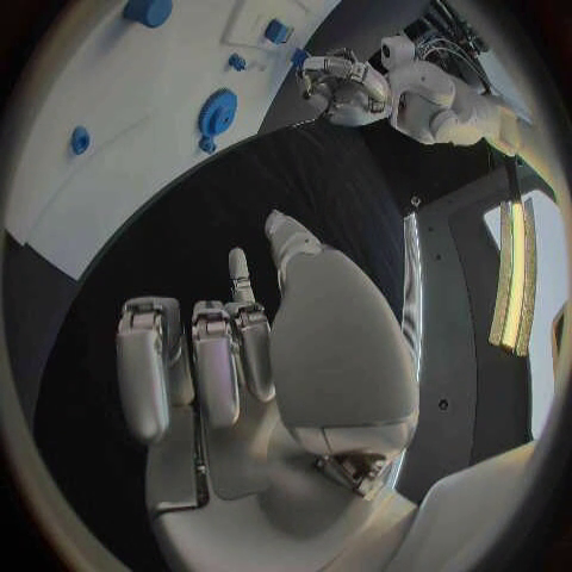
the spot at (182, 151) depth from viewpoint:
16.8 cm.
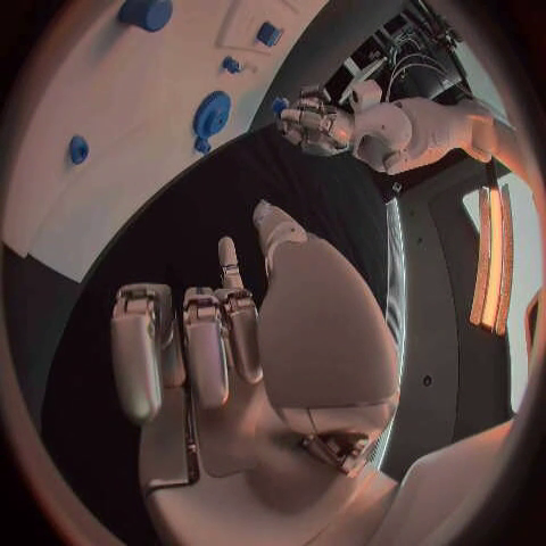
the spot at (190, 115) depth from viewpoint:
13.5 cm.
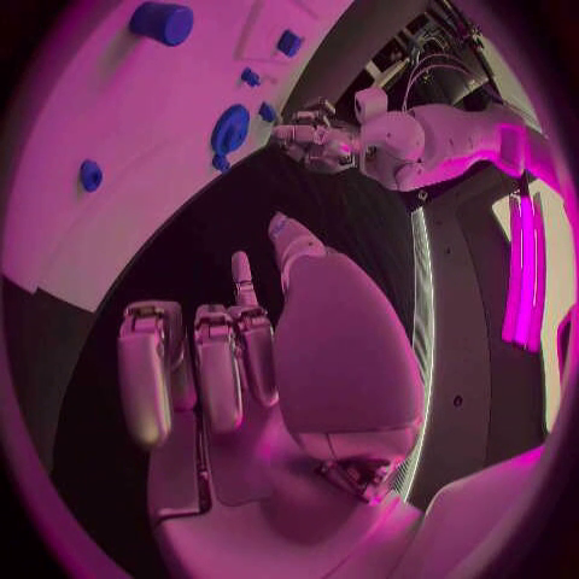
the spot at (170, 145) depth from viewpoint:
10.8 cm.
